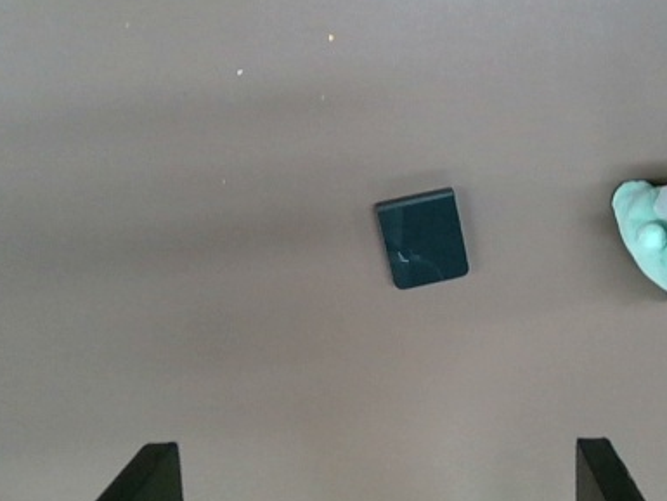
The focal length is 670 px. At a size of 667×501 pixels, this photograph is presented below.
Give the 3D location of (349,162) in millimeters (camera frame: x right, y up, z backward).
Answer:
(15, 79, -597)

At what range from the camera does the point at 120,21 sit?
57.1 cm

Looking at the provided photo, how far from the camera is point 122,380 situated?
0.688 m

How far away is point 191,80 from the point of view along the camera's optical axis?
0.583m

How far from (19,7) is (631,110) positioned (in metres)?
0.525

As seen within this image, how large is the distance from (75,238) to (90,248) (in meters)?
0.016

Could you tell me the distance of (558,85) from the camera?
21.97 inches

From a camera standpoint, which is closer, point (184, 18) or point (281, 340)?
point (184, 18)

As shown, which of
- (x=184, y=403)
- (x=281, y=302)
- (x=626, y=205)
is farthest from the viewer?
(x=184, y=403)

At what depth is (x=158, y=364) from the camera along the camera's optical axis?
68.0 cm

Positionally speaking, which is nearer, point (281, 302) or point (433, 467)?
point (281, 302)

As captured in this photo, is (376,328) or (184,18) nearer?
(184,18)

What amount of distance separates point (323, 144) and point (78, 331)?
29.5cm

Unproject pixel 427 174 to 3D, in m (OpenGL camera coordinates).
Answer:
(0.084, 0.069, -0.595)

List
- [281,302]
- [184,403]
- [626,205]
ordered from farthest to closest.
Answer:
[184,403]
[281,302]
[626,205]

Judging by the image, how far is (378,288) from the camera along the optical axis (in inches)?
25.07

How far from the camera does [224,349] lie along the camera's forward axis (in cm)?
66.9

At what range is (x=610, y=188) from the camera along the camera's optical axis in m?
0.585

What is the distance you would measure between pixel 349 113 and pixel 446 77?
90 mm

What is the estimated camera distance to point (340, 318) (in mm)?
650

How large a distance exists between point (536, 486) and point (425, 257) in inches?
11.44

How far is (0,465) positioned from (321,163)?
452 millimetres

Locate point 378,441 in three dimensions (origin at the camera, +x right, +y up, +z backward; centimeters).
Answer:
(4.7, -19.3, -69.4)
